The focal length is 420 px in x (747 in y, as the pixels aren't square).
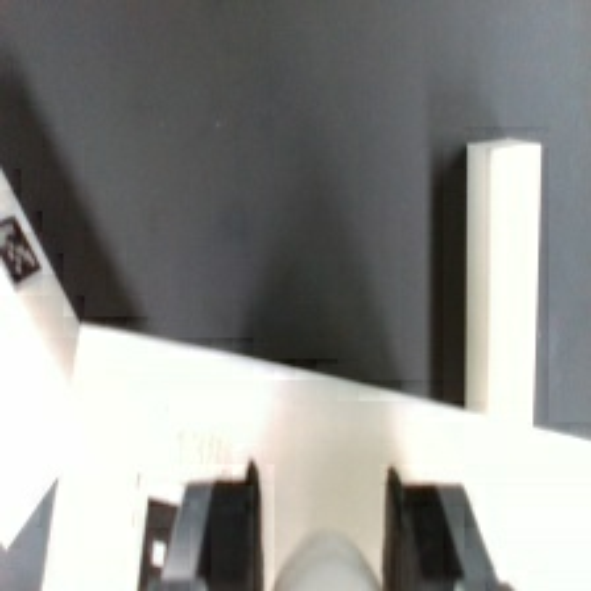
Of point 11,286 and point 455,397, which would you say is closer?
point 11,286

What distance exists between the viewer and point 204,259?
0.715 feet

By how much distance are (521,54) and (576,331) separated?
86 mm

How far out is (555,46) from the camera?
0.652 feet

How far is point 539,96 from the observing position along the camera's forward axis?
0.202m

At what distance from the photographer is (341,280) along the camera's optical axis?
0.712 feet

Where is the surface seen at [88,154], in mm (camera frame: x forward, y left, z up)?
(212, 107, 39)

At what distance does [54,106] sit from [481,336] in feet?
0.717

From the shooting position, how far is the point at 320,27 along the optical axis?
20.0 cm

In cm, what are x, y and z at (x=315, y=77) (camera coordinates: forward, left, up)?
(20.4, -0.8, 5.9)

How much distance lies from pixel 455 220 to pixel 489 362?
0.044 metres

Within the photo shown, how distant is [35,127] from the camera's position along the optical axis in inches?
8.30

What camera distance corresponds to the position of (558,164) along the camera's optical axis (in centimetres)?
20.6

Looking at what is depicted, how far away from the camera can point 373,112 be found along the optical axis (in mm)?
205

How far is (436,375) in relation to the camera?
0.730ft

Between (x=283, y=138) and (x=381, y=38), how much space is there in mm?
54

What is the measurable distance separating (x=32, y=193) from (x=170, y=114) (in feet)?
0.250

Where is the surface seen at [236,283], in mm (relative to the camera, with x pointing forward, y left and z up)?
(219, 33, 2)
